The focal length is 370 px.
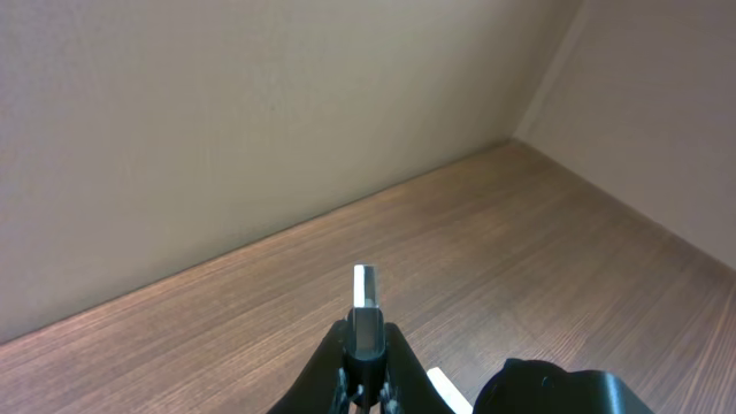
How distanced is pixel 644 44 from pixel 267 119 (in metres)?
0.717

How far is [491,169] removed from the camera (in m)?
0.807

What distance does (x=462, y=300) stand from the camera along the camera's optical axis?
1.738ft

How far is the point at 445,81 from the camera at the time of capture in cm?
62.0

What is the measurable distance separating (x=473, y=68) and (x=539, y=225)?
31.2 centimetres

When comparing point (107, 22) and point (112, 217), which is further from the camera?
point (112, 217)

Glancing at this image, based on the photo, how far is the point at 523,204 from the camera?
2.415ft

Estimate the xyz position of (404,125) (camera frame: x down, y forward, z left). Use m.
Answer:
(-0.137, 0.621, -0.059)

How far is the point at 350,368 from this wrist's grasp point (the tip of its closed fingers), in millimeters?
17

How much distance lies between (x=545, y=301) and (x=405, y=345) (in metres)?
0.555

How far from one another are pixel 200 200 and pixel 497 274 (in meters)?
0.439

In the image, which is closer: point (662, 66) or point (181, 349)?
point (181, 349)

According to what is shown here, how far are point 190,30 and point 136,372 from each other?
34.2 cm

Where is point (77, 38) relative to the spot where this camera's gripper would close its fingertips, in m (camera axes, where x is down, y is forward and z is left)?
(-0.162, 0.184, 0.220)

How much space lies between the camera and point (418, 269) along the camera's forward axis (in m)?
0.558

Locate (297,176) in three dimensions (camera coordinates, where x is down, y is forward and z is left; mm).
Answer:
(-45, 529, 101)

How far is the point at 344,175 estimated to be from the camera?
59.7 cm

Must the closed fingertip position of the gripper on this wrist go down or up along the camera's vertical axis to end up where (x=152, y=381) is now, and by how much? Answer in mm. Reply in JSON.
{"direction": "down", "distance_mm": 144}

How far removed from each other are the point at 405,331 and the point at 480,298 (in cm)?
13.3

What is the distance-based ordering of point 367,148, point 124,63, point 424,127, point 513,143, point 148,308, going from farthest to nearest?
point 513,143 → point 424,127 → point 367,148 → point 148,308 → point 124,63

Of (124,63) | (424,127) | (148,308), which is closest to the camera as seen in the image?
(124,63)

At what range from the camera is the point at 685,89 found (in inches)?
26.37

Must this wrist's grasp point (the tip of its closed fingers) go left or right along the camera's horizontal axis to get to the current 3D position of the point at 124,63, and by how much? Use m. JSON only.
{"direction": "left", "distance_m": 0.203}

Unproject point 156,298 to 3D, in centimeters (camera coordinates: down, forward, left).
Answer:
(10.9, 44.7, 25.5)

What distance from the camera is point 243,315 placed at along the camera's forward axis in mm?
451

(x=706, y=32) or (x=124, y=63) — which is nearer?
(x=124, y=63)

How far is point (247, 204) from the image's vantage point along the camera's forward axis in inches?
19.59
